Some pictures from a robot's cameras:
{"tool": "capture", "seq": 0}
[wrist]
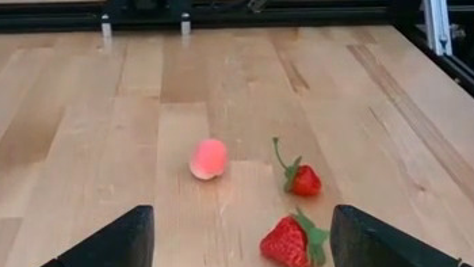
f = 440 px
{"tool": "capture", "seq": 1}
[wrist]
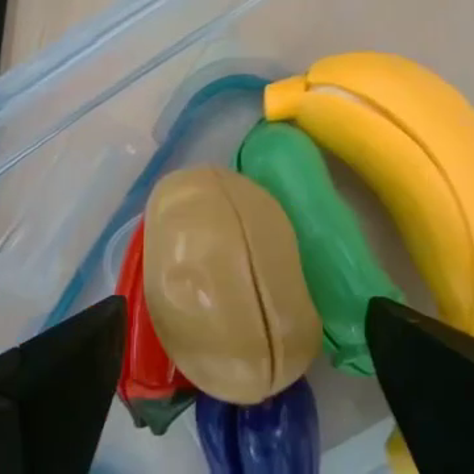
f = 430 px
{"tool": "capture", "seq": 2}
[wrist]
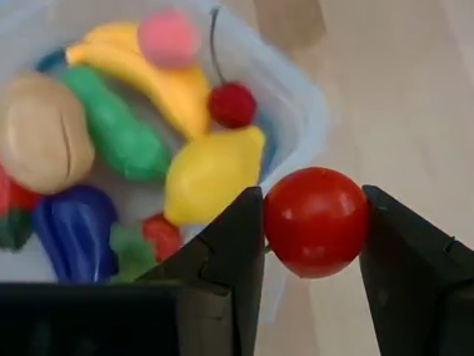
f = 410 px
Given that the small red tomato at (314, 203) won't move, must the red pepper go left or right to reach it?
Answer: right
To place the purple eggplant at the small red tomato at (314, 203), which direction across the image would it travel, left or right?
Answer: right
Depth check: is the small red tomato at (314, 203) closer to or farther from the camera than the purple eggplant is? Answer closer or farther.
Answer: closer
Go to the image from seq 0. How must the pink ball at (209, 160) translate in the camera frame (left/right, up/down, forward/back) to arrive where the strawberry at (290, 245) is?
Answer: right by 1.9 inches, down by 2.0 inches and back by 2.8 inches
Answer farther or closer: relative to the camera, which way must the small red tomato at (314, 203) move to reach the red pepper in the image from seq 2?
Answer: farther
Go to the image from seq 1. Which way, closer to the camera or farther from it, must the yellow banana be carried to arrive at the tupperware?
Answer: farther
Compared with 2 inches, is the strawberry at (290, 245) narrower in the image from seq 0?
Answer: yes
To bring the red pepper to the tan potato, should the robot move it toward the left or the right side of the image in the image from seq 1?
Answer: right
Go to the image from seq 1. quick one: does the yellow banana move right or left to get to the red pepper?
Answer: left
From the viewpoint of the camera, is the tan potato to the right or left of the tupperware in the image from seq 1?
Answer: right
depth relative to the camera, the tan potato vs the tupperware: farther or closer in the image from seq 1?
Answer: closer
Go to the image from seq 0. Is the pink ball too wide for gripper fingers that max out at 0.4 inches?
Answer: yes
